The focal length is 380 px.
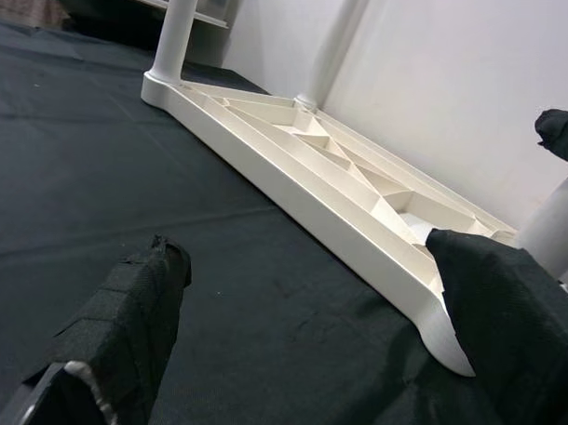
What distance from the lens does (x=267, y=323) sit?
277mm

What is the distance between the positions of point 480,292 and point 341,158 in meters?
0.483

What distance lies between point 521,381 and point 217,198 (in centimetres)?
35.4

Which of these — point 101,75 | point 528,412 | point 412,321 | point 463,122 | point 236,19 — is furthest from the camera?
point 236,19

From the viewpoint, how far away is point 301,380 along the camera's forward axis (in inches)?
9.67

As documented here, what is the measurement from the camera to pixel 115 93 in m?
0.532

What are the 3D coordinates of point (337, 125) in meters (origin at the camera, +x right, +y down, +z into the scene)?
(0.111, -0.179, 0.775)

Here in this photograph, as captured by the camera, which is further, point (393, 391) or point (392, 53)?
point (392, 53)

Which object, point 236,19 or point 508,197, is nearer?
point 508,197

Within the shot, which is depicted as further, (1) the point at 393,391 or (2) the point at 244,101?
(2) the point at 244,101

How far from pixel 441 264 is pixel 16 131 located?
1.306ft

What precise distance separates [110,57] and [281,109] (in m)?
0.312

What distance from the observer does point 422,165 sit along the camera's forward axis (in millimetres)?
722

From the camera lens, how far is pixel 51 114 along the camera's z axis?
16.04 inches

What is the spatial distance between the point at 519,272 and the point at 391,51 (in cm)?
76.1

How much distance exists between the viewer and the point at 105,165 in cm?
36.9

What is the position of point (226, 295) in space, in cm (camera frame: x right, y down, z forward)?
(-4.2, 6.2, 28.5)

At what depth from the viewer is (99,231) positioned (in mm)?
288

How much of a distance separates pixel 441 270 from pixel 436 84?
0.689 m

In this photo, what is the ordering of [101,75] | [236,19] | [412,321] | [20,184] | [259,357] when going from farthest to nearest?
1. [236,19]
2. [101,75]
3. [412,321]
4. [20,184]
5. [259,357]

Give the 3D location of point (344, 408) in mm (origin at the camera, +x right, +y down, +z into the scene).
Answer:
(38, 125, 240)

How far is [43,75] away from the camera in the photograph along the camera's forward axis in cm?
48.4

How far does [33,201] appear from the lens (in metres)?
0.285
